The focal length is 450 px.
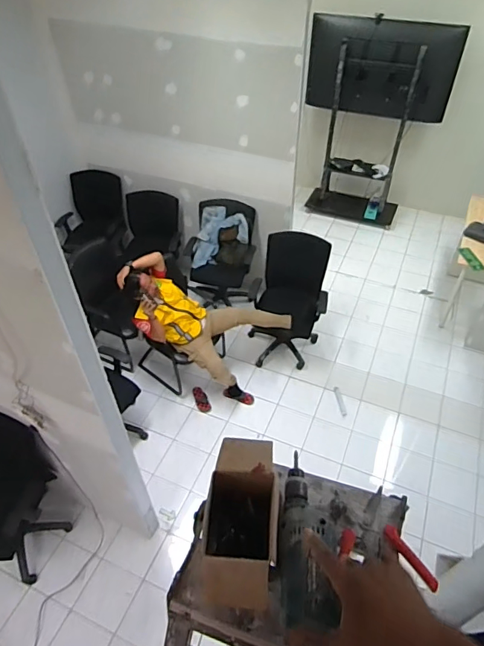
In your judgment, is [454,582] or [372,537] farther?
[454,582]

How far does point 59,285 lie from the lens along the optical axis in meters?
1.468

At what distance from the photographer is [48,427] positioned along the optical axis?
2359mm

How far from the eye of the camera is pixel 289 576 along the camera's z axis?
1.809ft

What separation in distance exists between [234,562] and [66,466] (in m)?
2.384

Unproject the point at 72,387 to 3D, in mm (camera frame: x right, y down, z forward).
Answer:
(-850, 323, 2268)

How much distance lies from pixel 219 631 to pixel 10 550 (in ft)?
7.649

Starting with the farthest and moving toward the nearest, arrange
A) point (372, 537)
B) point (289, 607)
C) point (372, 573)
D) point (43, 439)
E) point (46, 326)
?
point (43, 439) > point (46, 326) > point (372, 537) > point (289, 607) > point (372, 573)

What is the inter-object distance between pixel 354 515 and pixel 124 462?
1.913 m

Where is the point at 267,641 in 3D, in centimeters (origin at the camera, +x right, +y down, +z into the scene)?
(3.1, 39.6, 56.3)

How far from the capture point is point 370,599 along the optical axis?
0.445 meters

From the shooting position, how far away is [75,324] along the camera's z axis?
1607 millimetres

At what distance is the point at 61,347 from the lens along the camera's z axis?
2012 millimetres

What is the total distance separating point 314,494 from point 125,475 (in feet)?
6.855

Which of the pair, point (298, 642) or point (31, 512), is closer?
point (298, 642)

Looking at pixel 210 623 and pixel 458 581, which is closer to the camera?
pixel 210 623

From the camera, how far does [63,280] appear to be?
1.481 m

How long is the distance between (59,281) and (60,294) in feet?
0.159

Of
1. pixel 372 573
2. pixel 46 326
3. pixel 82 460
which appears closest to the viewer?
pixel 372 573

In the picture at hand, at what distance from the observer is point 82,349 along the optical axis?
5.619ft

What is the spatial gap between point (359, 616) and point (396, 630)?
1.38 inches

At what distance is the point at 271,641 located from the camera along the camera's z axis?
1.841 ft

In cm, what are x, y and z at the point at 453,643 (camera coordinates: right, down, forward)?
(18.7, 28.4, 40.0)
